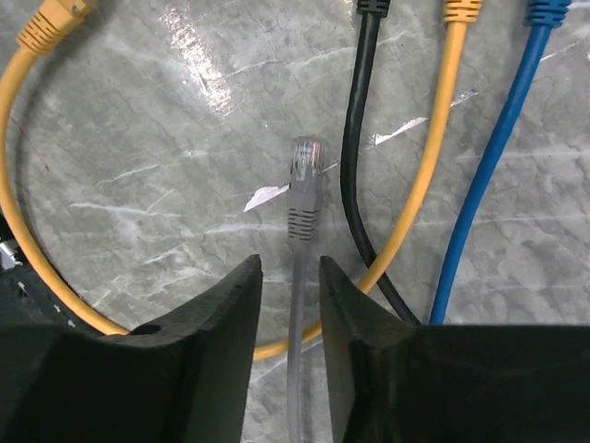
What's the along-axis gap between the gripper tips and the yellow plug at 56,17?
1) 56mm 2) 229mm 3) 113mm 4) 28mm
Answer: 1
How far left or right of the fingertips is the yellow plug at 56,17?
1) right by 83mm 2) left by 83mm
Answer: 2
